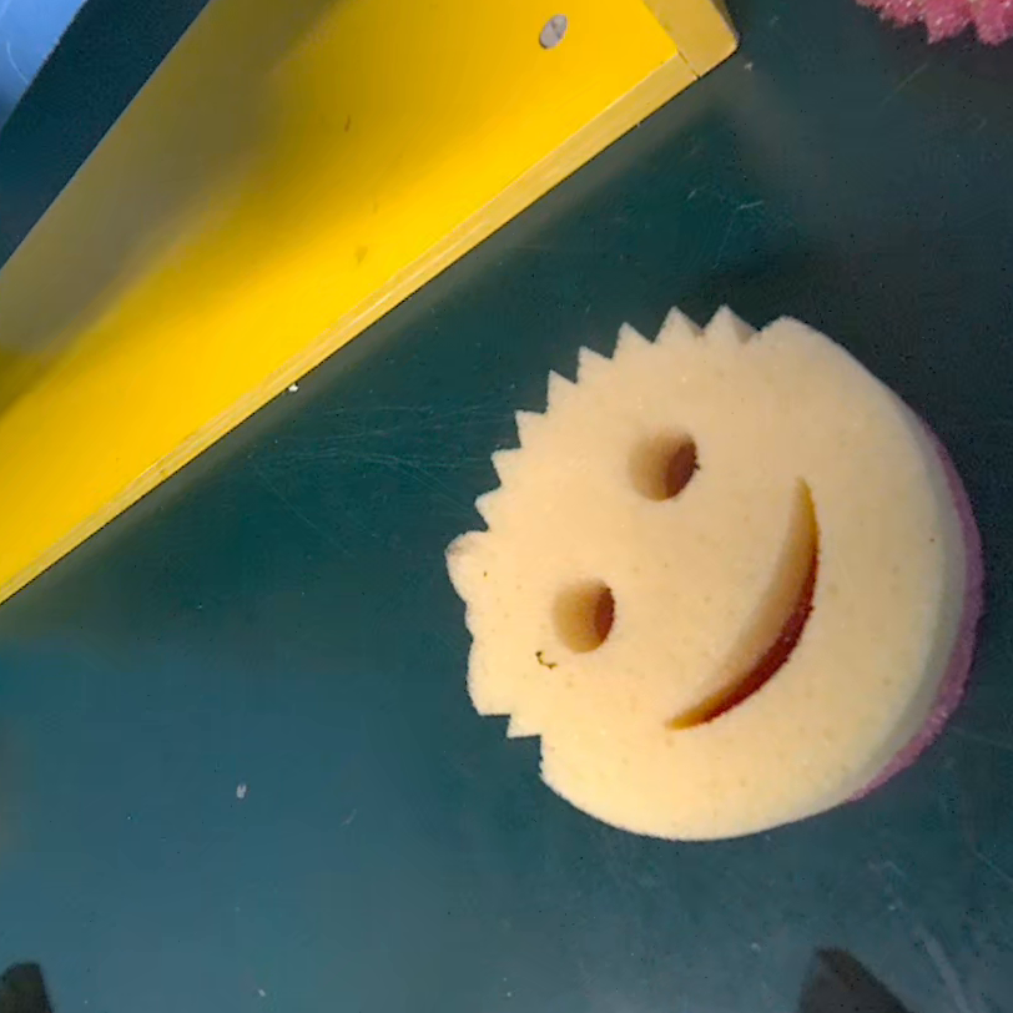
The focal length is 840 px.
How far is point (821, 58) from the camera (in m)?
0.207
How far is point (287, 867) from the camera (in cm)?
28.9
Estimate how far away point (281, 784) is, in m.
0.298
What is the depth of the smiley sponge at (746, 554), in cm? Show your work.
True size ≈ 9.5 cm
Edge pixels: (539, 752), (905, 404)
Size in pixels = sqrt((905 - 539)^2 + (752 - 404)^2) = 505 px
Depth = focal length * true size / size in pixels = 840 * 9.5 / 505 = 15.8 cm
